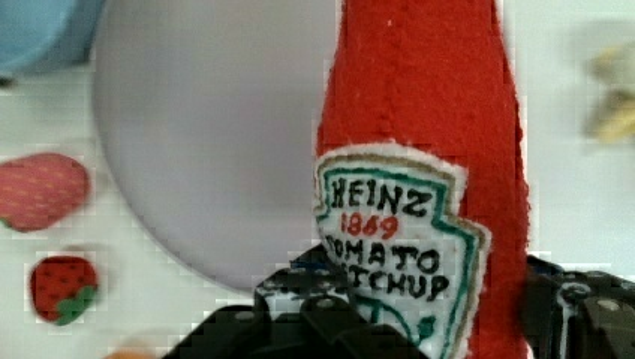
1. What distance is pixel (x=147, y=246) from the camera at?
About 0.322 m.
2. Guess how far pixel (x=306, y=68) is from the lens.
About 0.292 m.
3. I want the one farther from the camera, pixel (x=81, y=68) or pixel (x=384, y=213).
Pixel (x=81, y=68).
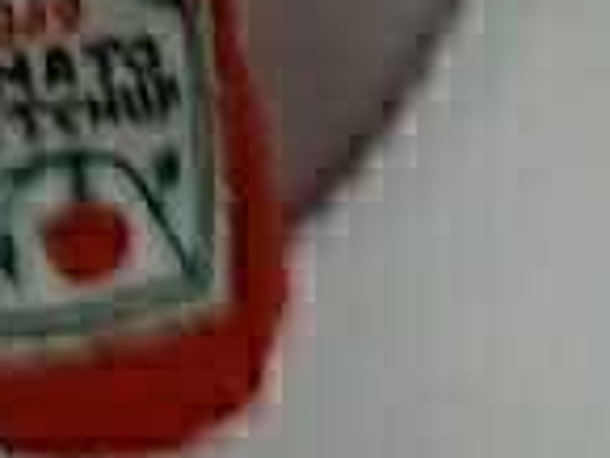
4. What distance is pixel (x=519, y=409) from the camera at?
About 0.269 m.
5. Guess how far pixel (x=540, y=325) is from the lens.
About 0.270 m.
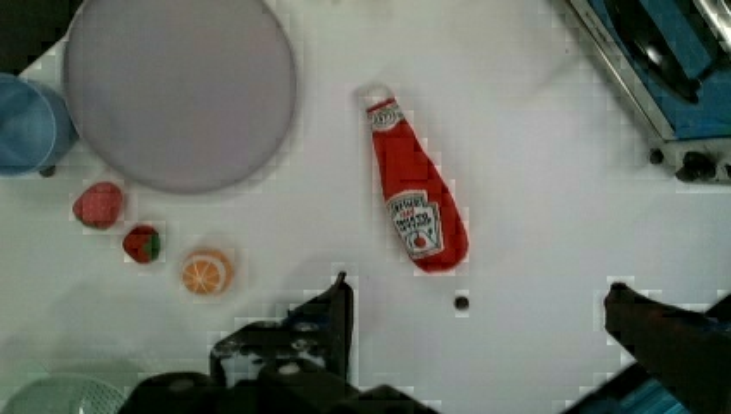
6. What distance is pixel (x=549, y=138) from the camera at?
About 0.593 m.
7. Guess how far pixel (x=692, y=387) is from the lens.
About 0.127 m.
